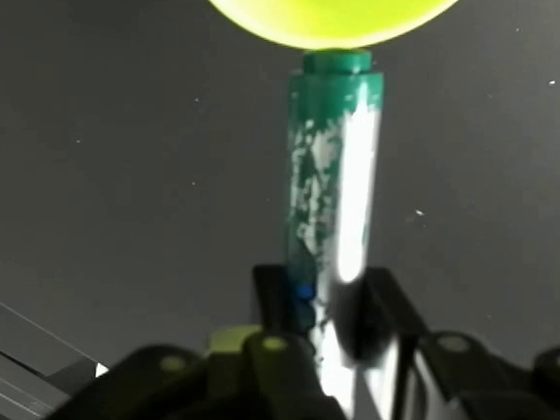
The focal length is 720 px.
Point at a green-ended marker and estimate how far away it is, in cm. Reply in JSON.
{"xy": [335, 85], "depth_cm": 14.5}
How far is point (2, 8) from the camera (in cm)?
30.5
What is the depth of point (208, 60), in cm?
32.1
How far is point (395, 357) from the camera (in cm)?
14.1
